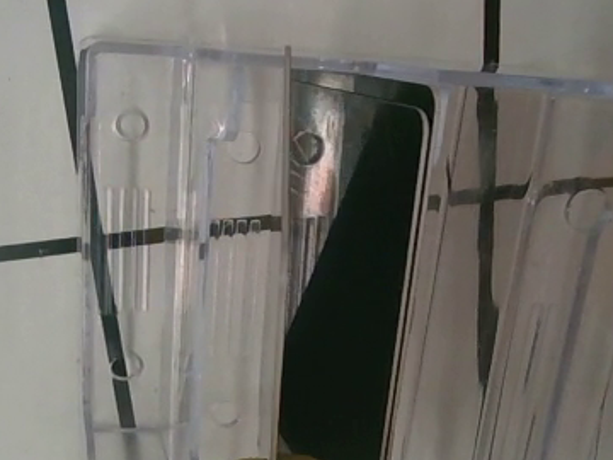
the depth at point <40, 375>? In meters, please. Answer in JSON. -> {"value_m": 0.167}
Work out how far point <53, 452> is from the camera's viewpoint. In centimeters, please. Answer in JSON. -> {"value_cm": 17.3}
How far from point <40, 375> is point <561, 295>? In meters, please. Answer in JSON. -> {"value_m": 0.141}
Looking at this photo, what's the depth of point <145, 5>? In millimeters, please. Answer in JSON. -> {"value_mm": 148}
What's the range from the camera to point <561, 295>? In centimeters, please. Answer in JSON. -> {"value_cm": 19.0}
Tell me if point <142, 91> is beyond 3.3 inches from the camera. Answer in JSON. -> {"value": true}
